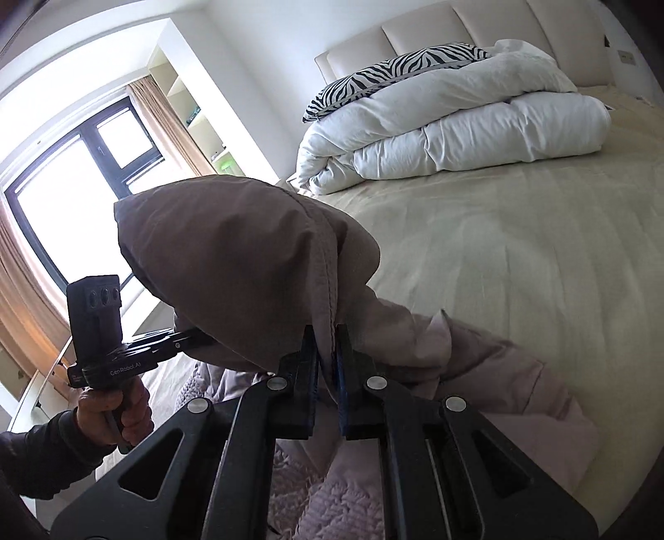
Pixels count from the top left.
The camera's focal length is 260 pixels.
Guess how far the point at 218,389 is from the lens.

289 millimeters

Next: the point at 280,134 or the point at 259,240, which is closer to the camera?

The point at 259,240

Guess how far the point at 353,390 is from the lens.

72 millimeters

